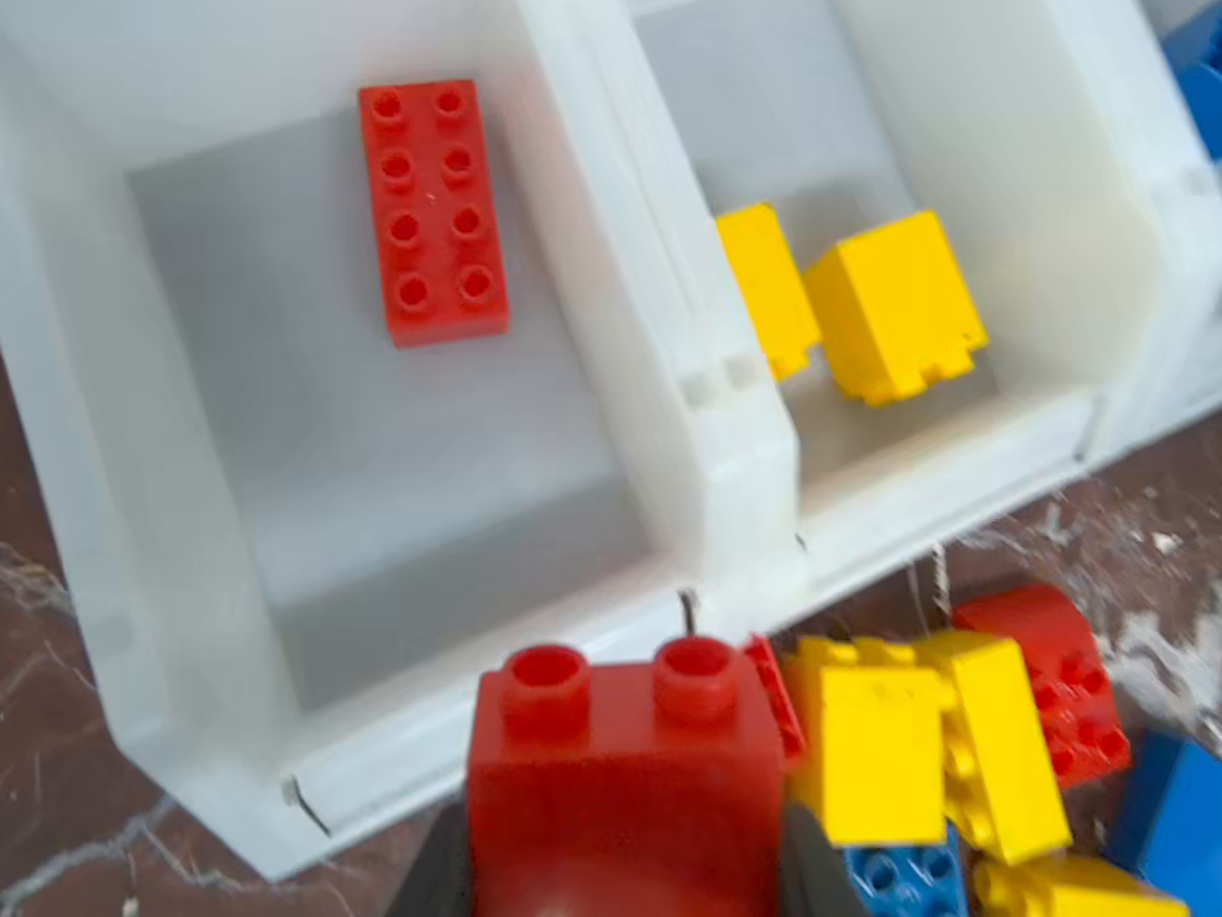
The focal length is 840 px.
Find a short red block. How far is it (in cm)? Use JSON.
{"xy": [1036, 617], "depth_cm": 24.1}
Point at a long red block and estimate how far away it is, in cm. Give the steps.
Pixel: (624, 781)
Edge pixels: (473, 869), (778, 849)
Size in the image = √((778 - 473)² + (869 - 849)²) = 306 px
Actual size ≈ 3.0 cm
Depth = focal length · actual size / size in the image = 840 · 3.0 / 306 = 8.2 cm
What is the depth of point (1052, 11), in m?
0.199
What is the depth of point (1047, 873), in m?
0.221
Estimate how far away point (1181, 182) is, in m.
0.196
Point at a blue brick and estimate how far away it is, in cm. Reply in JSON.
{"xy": [1192, 823], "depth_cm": 23.8}
